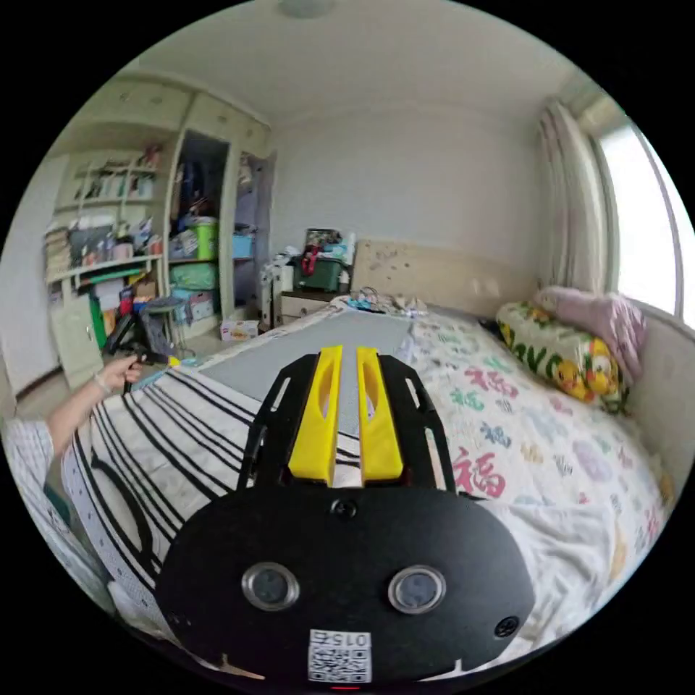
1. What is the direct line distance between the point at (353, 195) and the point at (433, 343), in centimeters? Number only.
212.7
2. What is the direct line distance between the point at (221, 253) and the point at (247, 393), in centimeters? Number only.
244.4
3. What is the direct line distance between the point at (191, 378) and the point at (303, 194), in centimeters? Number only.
280.9
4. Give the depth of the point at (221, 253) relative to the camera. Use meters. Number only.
2.109
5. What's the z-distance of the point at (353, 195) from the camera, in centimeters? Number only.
209.4
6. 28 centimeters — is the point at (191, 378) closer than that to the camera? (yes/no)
no
